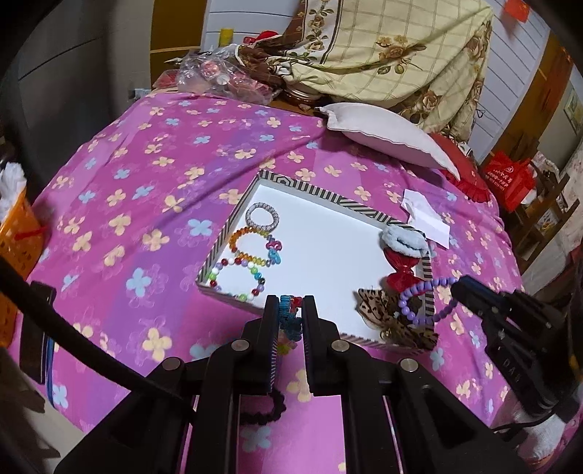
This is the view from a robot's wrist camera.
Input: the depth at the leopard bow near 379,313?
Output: 28.1 cm
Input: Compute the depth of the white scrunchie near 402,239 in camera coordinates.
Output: 34.3 cm
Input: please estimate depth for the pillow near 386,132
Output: 47.1 cm
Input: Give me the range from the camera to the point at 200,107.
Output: 54.9 cm
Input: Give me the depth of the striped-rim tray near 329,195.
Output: 38.1 cm
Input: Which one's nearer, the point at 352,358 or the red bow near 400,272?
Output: The point at 352,358
